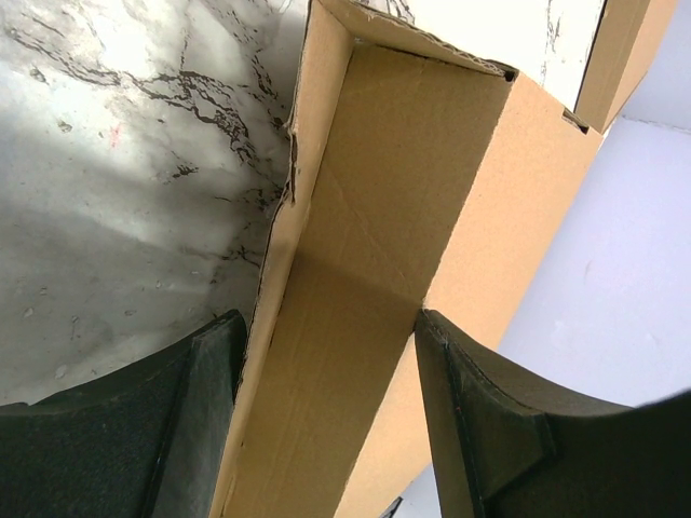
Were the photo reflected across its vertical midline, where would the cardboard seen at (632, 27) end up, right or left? left
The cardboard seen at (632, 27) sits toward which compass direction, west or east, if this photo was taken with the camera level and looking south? west
